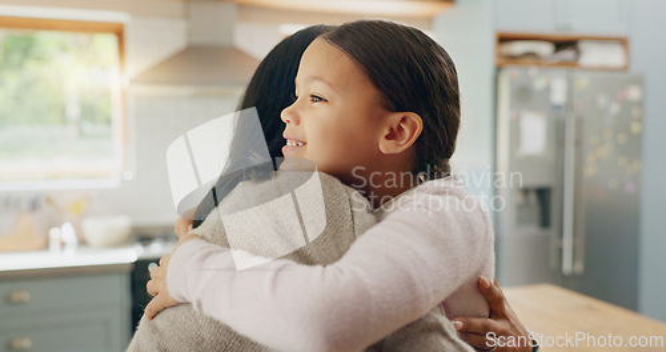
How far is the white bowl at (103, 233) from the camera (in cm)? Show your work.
Endpoints: (81, 232), (132, 229)
Real span ≈ 27.4 cm
Apparent span = √((132 - 81)² + (232 - 229)²) = 51 px
Focal length ≈ 540 px
Depth = focal length · real span / apparent span = 540 · 27.4 / 51 = 290.1 cm
